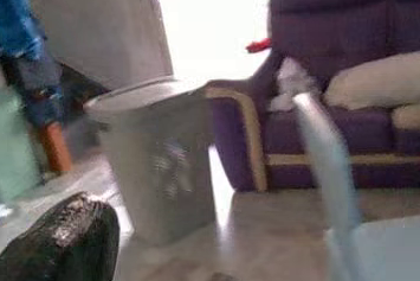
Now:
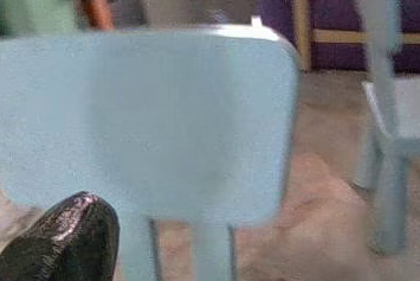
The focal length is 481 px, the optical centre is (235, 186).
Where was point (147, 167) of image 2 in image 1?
out of view
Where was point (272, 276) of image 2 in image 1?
out of view
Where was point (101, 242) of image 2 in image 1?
on the gripper
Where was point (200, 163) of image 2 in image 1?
out of view
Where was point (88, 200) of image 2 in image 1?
on the gripper
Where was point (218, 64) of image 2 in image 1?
out of view
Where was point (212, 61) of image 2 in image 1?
out of view
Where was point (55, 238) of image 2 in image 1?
on the gripper
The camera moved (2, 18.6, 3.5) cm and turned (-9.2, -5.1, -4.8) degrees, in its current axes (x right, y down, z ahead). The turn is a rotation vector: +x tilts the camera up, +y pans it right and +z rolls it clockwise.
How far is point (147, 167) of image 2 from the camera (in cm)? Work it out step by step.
Match in image 1: out of view, so can't triangulate
Estimated depth ≈ 47.4 cm
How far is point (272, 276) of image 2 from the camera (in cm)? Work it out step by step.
Match in image 1: out of view, so can't triangulate
Estimated depth ≈ 105.0 cm
